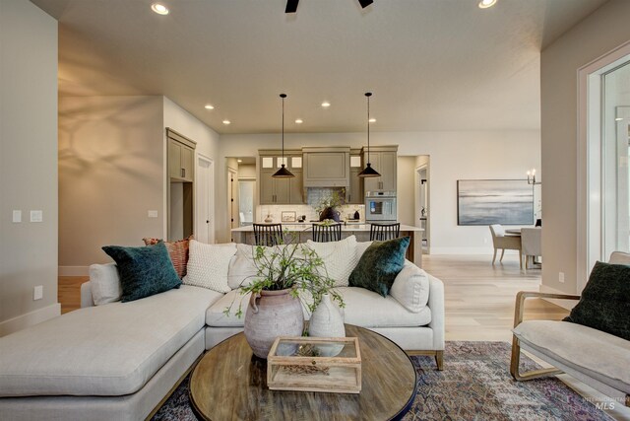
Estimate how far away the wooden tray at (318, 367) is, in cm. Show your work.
Opposite edges: (266, 365), (361, 365)
Physical size ≈ 36.4 cm
Apparent size = 361 - 266 = 95 px
Focal length ≈ 290 px
Depth = focal length × physical size / apparent size = 290 × 36.4 / 95 = 111.1 cm
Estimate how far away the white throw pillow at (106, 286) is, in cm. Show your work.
Opposite edges: (105, 263), (105, 303)
Physical size ≈ 28.5 cm
Apparent size = 303 - 263 = 40 px
Depth = focal length × physical size / apparent size = 290 × 28.5 / 40 = 206.6 cm
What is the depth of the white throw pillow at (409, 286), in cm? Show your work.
Opposite edges: (423, 270), (402, 306)
Physical size ≈ 28.9 cm
Apparent size = √((423 - 402)² + (306 - 270)²) = 42 px
Depth = focal length × physical size / apparent size = 290 × 28.9 / 42 = 199.5 cm
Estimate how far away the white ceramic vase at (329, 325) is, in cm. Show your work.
Opposite edges: (327, 294), (326, 356)
Physical size ≈ 27.7 cm
Apparent size = √((327 - 326)² + (356 - 294)²) = 62 px
Depth = focal length × physical size / apparent size = 290 × 27.7 / 62 = 129.6 cm
